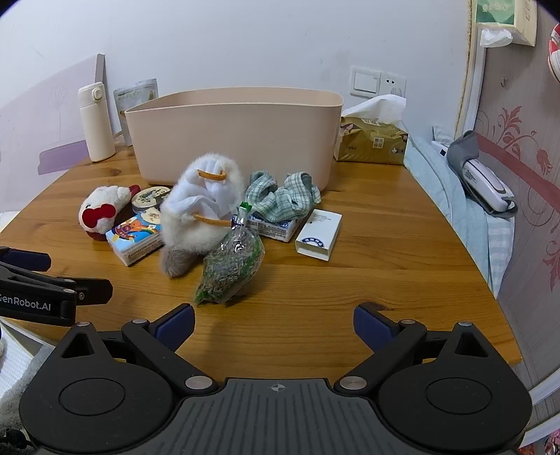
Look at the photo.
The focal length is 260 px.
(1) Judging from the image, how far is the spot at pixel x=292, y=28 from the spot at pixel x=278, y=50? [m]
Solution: 0.081 m
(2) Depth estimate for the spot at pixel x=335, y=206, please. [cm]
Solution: 31.3 cm
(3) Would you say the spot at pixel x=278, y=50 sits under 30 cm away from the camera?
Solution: no
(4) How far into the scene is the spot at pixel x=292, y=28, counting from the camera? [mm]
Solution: 537 mm
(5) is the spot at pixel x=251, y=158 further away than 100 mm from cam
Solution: yes
